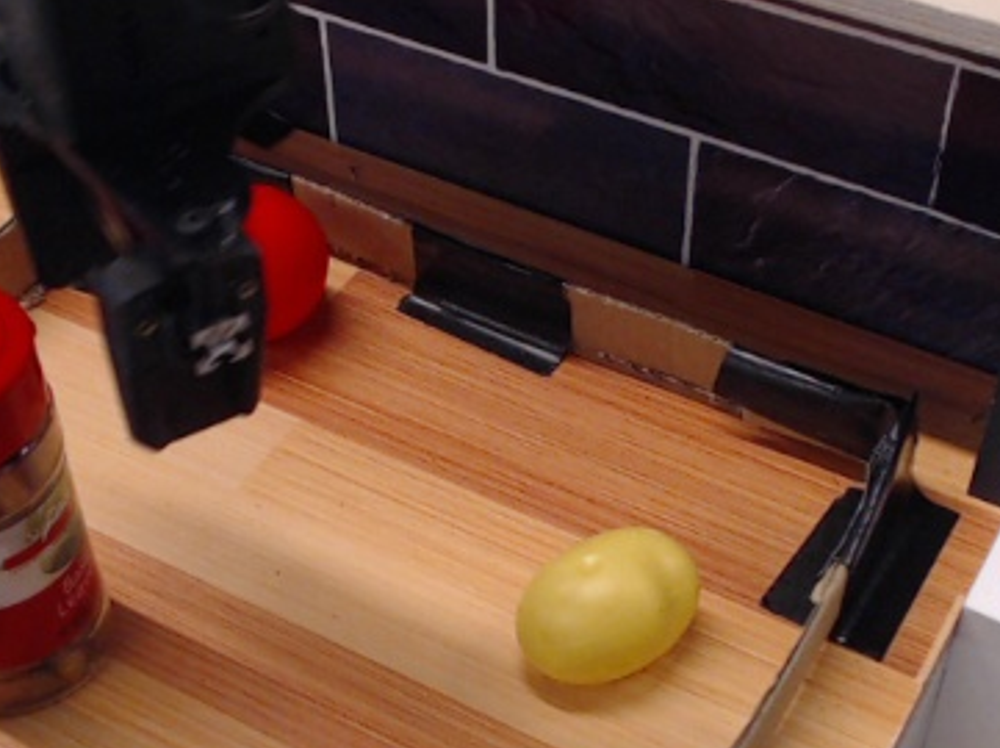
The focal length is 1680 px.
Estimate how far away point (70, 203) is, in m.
0.367
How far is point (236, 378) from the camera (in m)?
0.343
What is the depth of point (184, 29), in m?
0.302
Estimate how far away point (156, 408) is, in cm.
32.8
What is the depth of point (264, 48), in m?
0.314
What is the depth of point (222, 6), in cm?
30.3
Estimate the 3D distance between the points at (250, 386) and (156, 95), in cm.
6.4
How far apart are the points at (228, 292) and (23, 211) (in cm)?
8.2
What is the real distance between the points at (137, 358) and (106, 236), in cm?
7.5
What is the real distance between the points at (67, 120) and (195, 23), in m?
0.029
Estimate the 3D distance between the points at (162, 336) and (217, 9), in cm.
6.0
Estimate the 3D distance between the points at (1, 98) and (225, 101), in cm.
5.8
